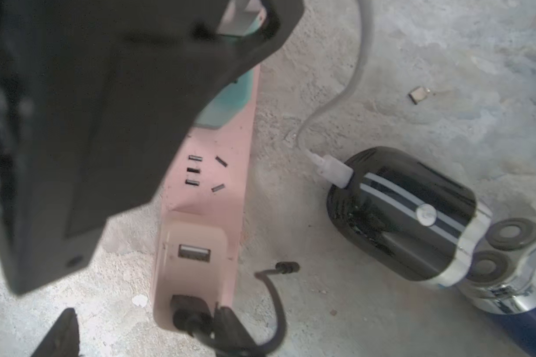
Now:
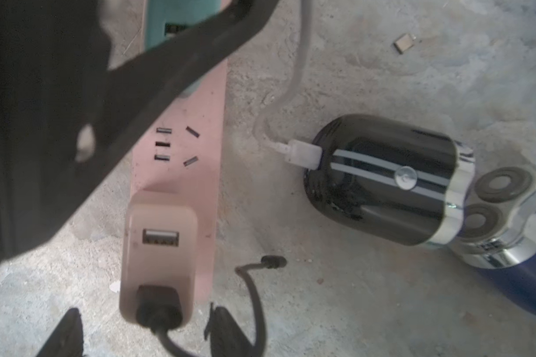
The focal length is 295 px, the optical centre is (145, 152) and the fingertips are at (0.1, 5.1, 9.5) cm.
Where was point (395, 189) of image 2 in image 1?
[414, 222]
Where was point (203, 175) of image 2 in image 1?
[229, 202]
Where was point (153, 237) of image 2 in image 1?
[187, 252]
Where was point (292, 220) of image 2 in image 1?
[308, 250]
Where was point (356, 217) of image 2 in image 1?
[375, 244]
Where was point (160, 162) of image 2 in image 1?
[190, 186]
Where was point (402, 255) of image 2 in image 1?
[413, 295]
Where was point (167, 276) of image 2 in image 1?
[199, 289]
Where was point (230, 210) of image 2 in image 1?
[250, 237]
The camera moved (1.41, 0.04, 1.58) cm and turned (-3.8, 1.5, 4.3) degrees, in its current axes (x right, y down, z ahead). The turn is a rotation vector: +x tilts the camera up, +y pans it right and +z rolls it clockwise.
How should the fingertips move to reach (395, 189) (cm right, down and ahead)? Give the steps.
In image 1: (414, 222)
Lens distortion: small
Without the rotation = (414, 222) rotated by (3.8, -1.5, -4.3) degrees = (401, 181)
Disparity in y = 181 − 189 = -8 px, too small to triangulate
Depth ≈ 14.2 cm
Right of the camera = (x − centre x) × depth / focal length = (395 − 145) × 14.2 / 295 = 12.0 cm
Down from the camera = (y − centre y) × depth / focal length = (189 − 152) × 14.2 / 295 = 1.8 cm
From the fingertips = (right, down, depth) − fingertips = (12.0, 1.8, 14.2) − (0.1, 5.1, 9.5) = (11.9, -3.3, 4.7) cm
If I closed now, would that point be between the fingertips? no
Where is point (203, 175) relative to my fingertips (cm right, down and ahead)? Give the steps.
In image 1: (229, 202)
Lens distortion: small
Without the rotation = (229, 202) rotated by (3.8, -1.5, -4.3) degrees = (223, 176)
Disparity in x = 223 − 203 = 20 px
Pixels from centre = 223 − 145 = 78 px
Depth = (focal length × move right − pixels from centre × move ahead) / disparity = (295 × 1.41 − 78 × 1.58) / 20 = (415.95 − 123.24) / 20 = 292.71 / 20 = 14.6 cm
Right of the camera = (x − centre x) × depth / focal length = (203 − 145) × 14.6 / 295 = 2.9 cm
Down from the camera = (y − centre y) × depth / focal length = (175 − 152) × 14.6 / 295 = 1.1 cm
From the fingertips = (right, down, depth) − fingertips = (2.9, 1.1, 14.6) − (0.1, 5.1, 9.5) = (2.8, -4.0, 5.1) cm
If I closed now, would that point be between the fingertips? no
